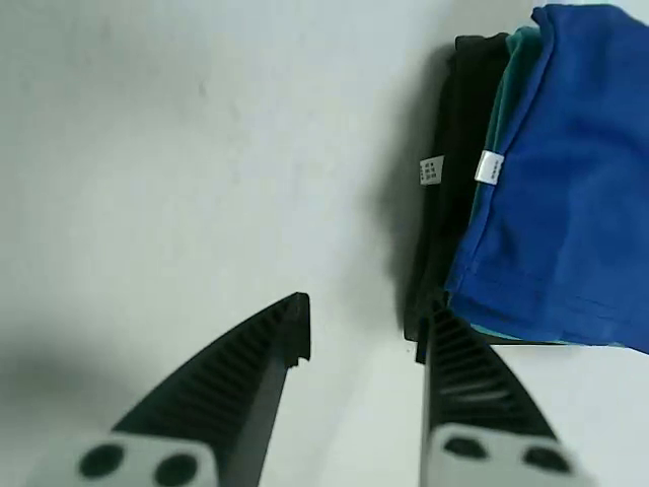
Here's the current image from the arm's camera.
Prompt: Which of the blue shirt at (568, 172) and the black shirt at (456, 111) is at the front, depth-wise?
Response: the blue shirt

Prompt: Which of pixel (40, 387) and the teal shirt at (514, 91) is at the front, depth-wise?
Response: the teal shirt at (514, 91)

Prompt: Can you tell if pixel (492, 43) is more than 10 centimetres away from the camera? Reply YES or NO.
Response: YES

